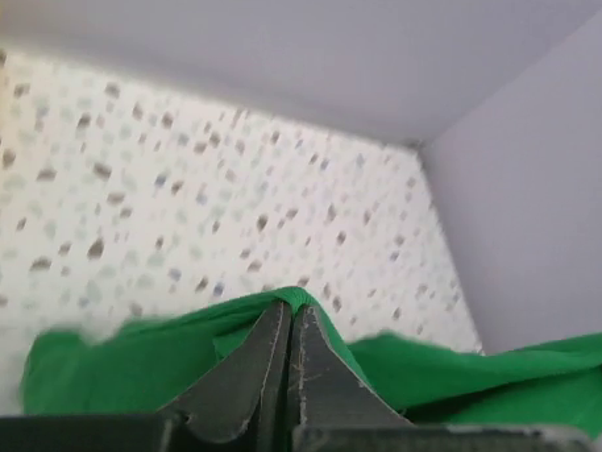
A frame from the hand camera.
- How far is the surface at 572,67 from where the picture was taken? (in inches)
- Maybe 32.7 inches.
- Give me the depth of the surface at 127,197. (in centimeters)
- The depth is 62.3 centimeters.
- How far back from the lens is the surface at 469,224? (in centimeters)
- It's roughly 96.5 centimeters from the lens.
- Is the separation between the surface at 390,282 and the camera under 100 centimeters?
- Yes.
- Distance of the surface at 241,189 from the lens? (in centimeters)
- 72.9 centimeters.
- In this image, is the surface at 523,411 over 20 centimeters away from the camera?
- Yes.
